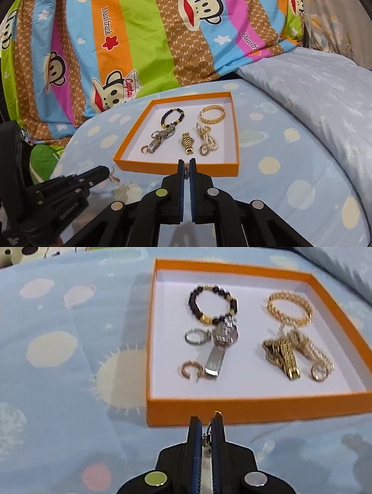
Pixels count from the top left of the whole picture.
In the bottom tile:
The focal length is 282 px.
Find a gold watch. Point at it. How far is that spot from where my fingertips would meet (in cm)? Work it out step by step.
Where the fingertips would meet: pixel (204, 424), depth ~ 13.1 cm
Gold watch: pixel (282, 356), depth ~ 24.3 cm
Ahead = object depth - fingertip depth = 24.3 - 13.1 = 11.2 cm
Right of the fingertips ~ 6.9 cm
Down from the fingertips ~ -3.0 cm
Distance = sqrt(ahead**2 + right**2 + down**2) = sqrt(11.2**2 + 6.9**2 + (-3.0)**2) = 13.5 cm
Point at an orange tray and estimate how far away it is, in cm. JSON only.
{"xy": [265, 408], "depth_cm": 18.4}
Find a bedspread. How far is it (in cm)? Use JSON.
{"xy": [0, 375], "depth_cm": 19.2}
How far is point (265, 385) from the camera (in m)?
0.230
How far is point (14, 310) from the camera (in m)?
0.254
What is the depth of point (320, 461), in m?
0.179
